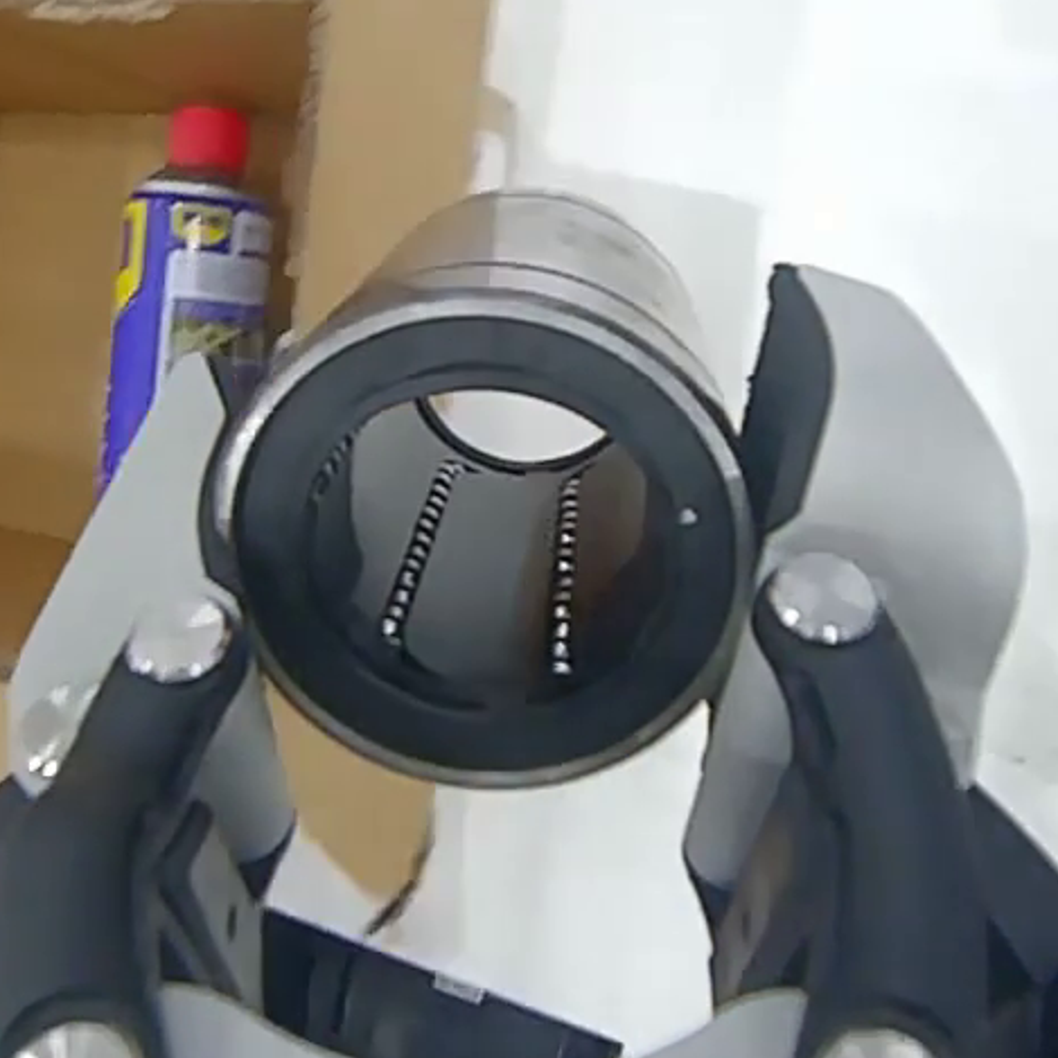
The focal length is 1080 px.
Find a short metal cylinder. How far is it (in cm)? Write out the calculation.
Location: (556, 398)
Opposite edges: (328, 317), (689, 708)
Span in the image = sqrt((689 - 328)^2 + (708 - 317)^2) = 532 px
Actual span: about 4.8 cm
Distance = focal length * actual span / span in the image = 1080 * 4.8 / 532 = 9.7 cm
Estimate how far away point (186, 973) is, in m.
0.076
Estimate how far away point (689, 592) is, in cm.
9.6
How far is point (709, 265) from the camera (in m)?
0.441
